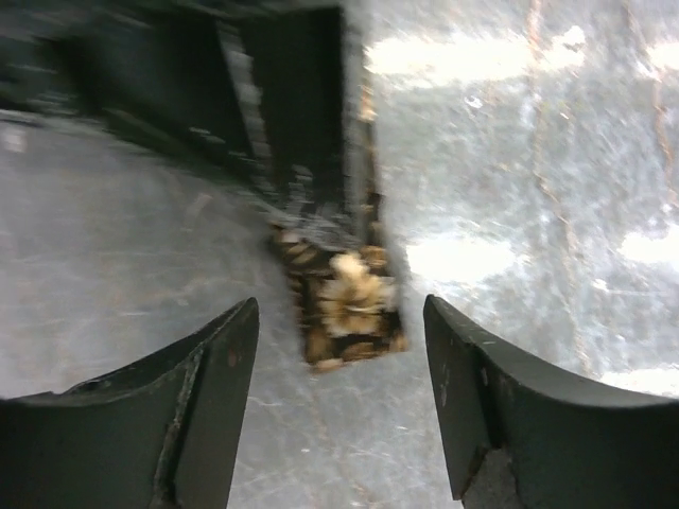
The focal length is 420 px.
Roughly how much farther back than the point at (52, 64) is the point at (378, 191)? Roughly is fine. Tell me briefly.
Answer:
Roughly 8 cm farther from the camera.
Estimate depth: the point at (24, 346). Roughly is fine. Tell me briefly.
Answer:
Looks like 17 cm.
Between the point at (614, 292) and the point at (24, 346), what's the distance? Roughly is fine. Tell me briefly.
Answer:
About 25 cm.
